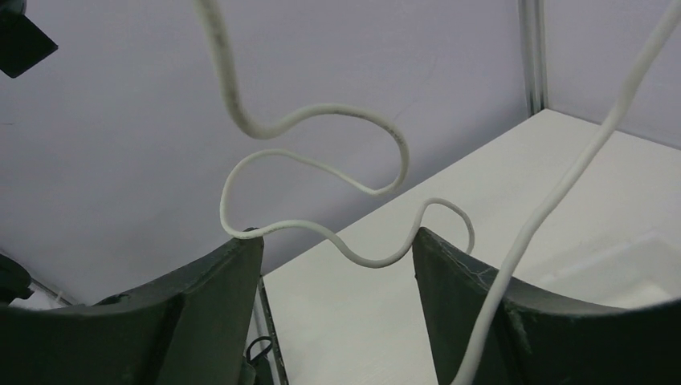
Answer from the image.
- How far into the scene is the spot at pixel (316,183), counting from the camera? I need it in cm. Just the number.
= 69.4
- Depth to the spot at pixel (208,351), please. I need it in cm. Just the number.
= 8.8
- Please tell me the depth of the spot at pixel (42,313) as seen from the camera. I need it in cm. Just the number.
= 4.3
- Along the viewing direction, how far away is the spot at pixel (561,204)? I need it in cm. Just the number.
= 55.2
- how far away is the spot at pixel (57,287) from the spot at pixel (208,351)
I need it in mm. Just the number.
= 716
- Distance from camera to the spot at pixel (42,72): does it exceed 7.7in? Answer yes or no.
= Yes
